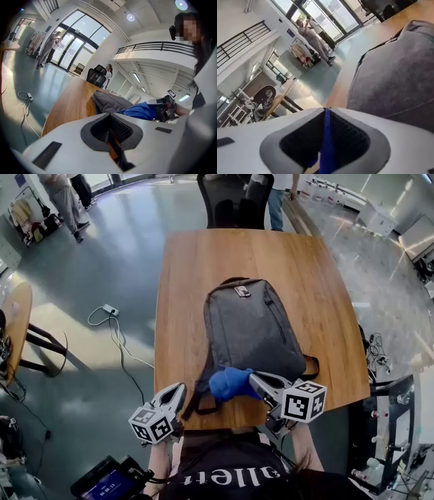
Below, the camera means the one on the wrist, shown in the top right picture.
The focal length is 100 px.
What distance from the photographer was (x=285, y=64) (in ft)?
19.657

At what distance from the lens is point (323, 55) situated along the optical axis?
3326 millimetres

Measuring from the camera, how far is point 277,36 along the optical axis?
16.295 feet

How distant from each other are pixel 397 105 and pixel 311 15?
4935 mm

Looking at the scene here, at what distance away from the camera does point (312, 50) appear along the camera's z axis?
192.02 inches

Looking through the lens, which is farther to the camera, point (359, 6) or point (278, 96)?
point (359, 6)

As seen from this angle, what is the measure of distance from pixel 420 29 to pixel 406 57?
117 millimetres

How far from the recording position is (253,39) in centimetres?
430.1

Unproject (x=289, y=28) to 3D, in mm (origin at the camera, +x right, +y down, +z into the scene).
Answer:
(-1857, -2807, 4487)

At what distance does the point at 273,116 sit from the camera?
1.932m

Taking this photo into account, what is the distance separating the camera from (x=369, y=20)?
9.736 feet

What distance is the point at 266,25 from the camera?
481.6 centimetres

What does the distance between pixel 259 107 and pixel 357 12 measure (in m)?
4.059

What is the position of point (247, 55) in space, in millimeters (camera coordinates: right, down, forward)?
(-3513, -1226, 3917)

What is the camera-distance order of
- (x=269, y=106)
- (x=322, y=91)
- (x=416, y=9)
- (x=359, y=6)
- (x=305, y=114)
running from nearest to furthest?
1. (x=305, y=114)
2. (x=416, y=9)
3. (x=269, y=106)
4. (x=322, y=91)
5. (x=359, y=6)

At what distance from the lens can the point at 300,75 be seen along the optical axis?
18.683 feet

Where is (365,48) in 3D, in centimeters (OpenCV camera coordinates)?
(25.8, -22.9, 60.0)

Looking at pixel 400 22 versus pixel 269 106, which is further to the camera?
pixel 269 106

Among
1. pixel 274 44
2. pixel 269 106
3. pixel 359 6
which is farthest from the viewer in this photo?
pixel 274 44

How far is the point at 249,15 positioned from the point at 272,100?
5731 mm

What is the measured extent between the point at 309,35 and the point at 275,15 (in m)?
2.963

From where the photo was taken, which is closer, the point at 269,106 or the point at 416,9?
the point at 416,9

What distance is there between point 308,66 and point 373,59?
5407 millimetres
